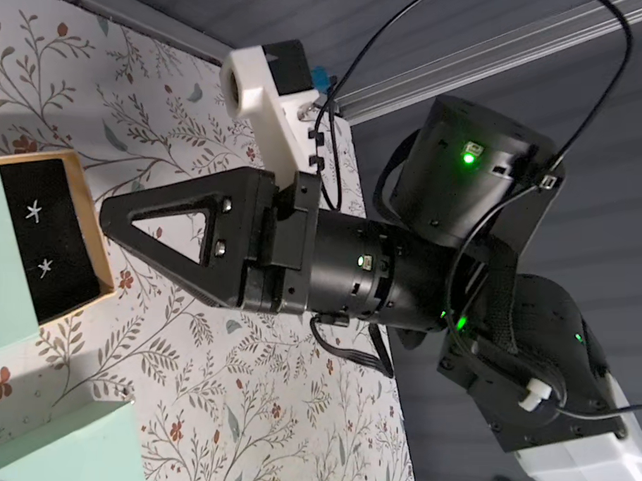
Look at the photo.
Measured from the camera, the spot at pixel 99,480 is 243 mm away.
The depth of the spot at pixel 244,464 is 410 mm.
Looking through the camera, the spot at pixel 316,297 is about 253 mm away.
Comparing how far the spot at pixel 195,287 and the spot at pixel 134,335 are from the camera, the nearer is the spot at pixel 195,287.
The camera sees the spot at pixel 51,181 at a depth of 257 mm.
